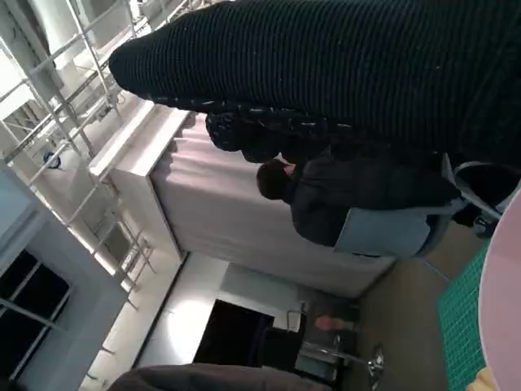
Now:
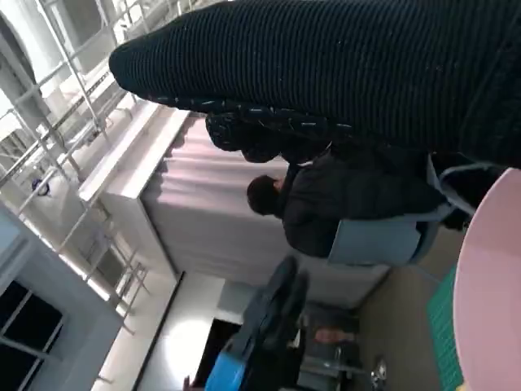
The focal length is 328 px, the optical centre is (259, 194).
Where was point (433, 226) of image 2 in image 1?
[444, 220]
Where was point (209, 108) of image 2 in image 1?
on the gripper
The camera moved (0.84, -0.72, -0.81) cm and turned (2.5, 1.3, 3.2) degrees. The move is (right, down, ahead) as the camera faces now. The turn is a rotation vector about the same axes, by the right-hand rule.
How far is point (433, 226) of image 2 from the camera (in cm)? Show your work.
Match in image 1: (444, 220)
Lens distortion: small
Corrected for the turn = (444, 220) rotated by (-2.5, -1.3, -3.2) degrees = (437, 224)
Disparity in x = 437 - 433 = 4 px, too small to triangulate
Depth ≈ 114.9 cm
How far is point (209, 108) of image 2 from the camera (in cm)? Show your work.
Match in image 1: it moves with the camera, so can't triangulate
Depth ≈ 7.2 cm
